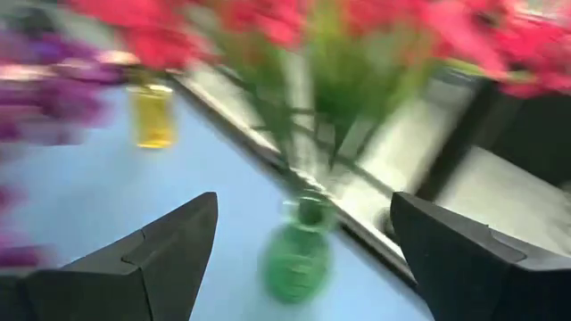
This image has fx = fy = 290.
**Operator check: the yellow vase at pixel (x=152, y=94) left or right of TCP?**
To bring the tool in line with the yellow vase at pixel (x=152, y=94), nudge it left.

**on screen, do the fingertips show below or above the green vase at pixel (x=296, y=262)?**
The fingertips appear above the green vase at pixel (x=296, y=262) in the camera image.

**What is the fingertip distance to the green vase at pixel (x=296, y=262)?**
From the fingertips, the distance to the green vase at pixel (x=296, y=262) comes to 189 mm.

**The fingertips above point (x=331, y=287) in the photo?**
Yes.

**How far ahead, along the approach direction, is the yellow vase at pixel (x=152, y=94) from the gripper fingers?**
In the gripper's forward direction, the gap from the tips to the yellow vase at pixel (x=152, y=94) measures 345 mm.

